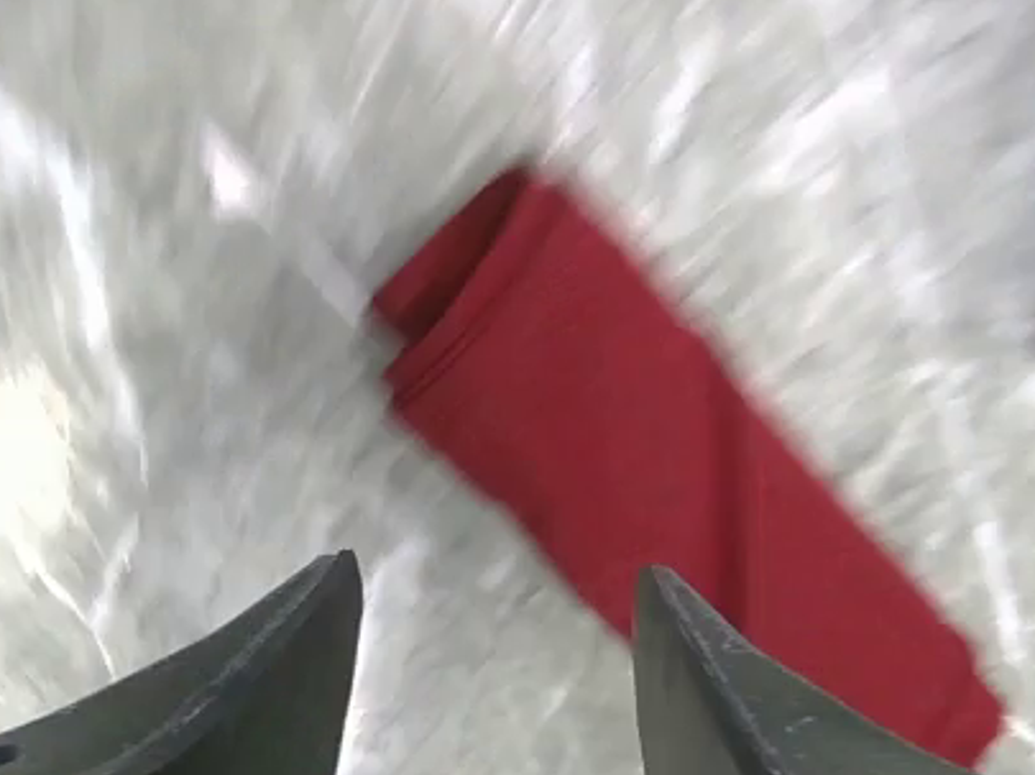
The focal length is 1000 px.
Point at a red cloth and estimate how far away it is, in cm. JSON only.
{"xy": [545, 369], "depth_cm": 28.2}
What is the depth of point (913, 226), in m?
0.353
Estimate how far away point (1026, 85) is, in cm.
36.8
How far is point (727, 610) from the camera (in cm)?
30.7
